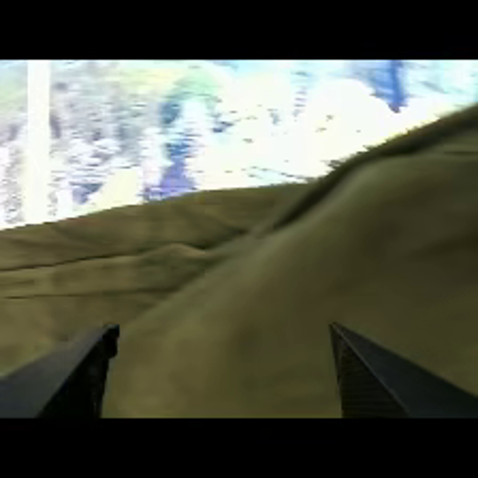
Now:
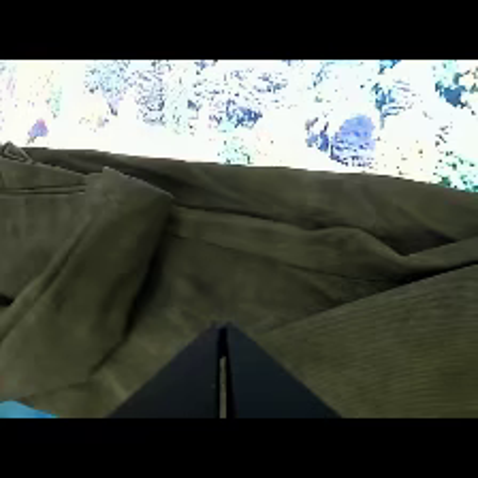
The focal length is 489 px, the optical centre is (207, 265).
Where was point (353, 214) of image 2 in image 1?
[173, 232]
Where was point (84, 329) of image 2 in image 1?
out of view
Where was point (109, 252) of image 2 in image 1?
out of view
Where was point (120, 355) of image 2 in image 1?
out of view
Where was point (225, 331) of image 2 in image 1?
on the gripper
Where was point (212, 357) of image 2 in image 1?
on the gripper
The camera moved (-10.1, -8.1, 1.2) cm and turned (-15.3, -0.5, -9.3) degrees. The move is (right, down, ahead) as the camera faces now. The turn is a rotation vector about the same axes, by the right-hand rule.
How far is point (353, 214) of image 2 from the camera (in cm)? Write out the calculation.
Match in image 1: (173, 232)
Lens distortion: small
Without the rotation = (173, 232) rotated by (15.3, 0.5, 9.3) degrees = (193, 91)
Shift in x = 193 - 353 = -160 px
Pixels from centre = 193 - 207 = -14 px
Depth = (focal length * move right - pixels from centre * move ahead) / shift = (489 * (-10.1) - (-14) * 1.2) / (-160) = (-4938.9 - (-16.8)) / (-160) = -4922.1 / (-160) = 30.8 cm
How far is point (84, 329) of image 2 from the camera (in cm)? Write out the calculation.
Match in image 1: out of view, so can't triangulate
Depth: about 32.4 cm
